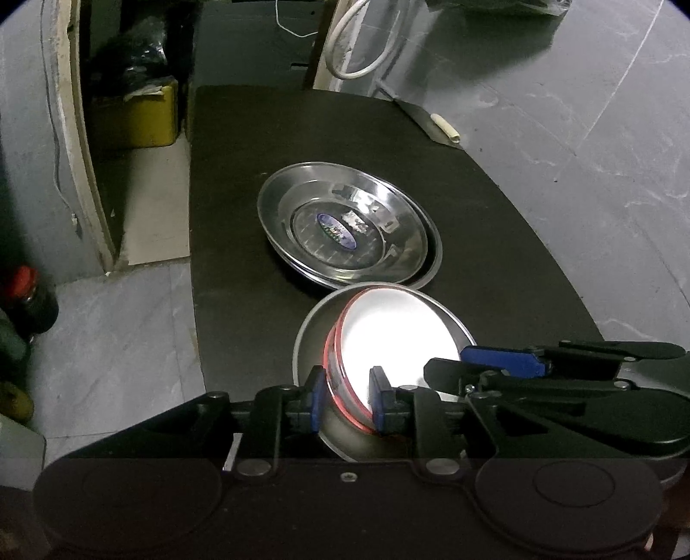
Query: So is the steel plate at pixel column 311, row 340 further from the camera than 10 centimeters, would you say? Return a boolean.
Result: true
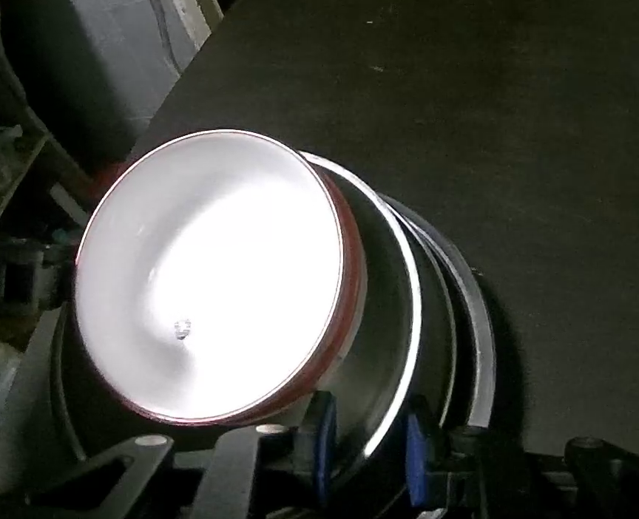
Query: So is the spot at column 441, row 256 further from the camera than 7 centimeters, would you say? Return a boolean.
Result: true
